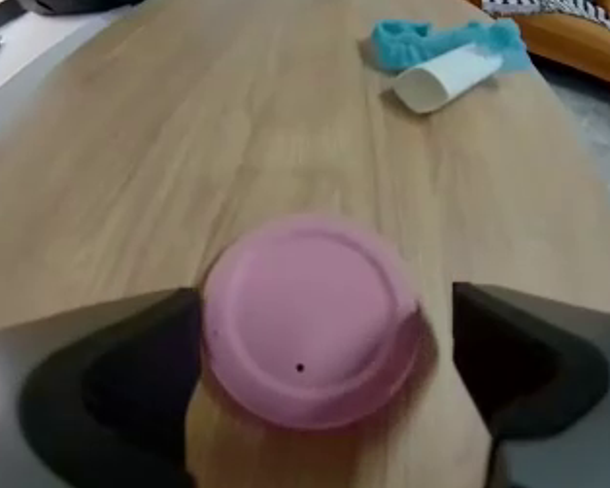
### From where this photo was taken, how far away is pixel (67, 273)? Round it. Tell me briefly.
The depth of pixel (67, 273) is 5 inches.

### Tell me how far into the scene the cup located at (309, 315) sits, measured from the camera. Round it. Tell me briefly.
Along the camera's viewing axis, the cup located at (309, 315) is 5 inches out.

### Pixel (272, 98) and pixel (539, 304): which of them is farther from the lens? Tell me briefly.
Between pixel (539, 304) and pixel (272, 98), the one that lies farther from the camera is pixel (272, 98).

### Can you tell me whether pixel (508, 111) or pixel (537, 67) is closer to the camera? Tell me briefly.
Of pixel (508, 111) and pixel (537, 67), the one in front from the camera's view is pixel (508, 111).

